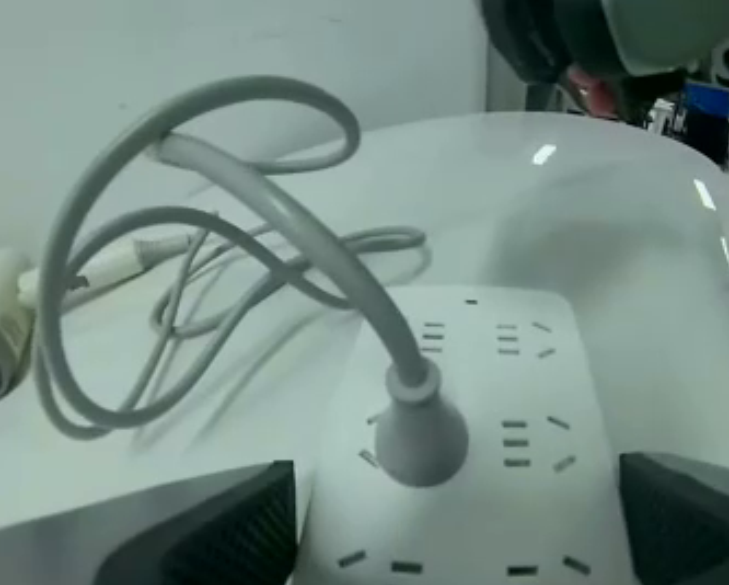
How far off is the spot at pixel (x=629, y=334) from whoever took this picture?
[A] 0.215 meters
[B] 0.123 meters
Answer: B
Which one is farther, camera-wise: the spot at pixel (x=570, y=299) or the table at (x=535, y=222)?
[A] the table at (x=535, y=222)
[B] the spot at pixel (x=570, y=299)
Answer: A
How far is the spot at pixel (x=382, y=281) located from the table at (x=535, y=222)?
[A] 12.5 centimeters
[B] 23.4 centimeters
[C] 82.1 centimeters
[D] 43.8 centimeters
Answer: A
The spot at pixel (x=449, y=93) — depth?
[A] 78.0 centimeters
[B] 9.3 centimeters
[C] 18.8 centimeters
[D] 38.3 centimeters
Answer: A
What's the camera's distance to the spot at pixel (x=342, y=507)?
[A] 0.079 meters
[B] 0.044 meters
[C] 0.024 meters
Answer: A
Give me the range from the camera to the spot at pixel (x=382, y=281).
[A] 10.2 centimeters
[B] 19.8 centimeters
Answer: B
